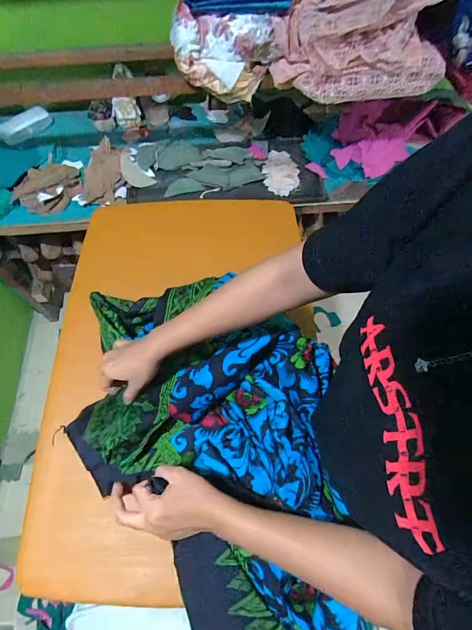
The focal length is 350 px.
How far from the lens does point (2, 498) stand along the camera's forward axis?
1178 mm

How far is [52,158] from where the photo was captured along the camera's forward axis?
98.4 cm

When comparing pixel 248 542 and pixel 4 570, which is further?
pixel 4 570

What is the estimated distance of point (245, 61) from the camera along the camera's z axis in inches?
27.74

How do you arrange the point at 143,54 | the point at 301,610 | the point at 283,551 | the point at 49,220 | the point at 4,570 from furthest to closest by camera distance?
the point at 4,570 > the point at 49,220 > the point at 143,54 > the point at 301,610 > the point at 283,551

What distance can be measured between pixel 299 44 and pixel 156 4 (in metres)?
0.537

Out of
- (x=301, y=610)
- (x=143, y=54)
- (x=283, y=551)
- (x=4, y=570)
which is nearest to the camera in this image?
(x=283, y=551)

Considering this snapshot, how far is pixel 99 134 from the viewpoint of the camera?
104.4cm

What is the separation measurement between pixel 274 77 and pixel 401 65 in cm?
24.2

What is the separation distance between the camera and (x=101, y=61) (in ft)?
2.801

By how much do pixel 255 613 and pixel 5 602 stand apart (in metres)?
1.101

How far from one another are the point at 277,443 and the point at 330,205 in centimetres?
68.0

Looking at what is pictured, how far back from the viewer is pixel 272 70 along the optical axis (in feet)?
2.377

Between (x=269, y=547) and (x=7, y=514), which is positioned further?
(x=7, y=514)

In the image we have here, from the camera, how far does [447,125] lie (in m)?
0.949

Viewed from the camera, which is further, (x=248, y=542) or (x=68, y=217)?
(x=68, y=217)

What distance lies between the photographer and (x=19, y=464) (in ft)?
3.962

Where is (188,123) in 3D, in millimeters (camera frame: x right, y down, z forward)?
(-143, -574, 1057)

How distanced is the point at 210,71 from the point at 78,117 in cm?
53.9

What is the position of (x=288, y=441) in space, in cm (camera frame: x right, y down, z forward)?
(7.6, 18.5, 50.3)

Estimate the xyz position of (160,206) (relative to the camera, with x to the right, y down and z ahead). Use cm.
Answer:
(-17.4, -24.7, 80.5)

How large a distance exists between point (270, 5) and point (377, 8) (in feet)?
0.604

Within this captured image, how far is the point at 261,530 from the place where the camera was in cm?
36.9
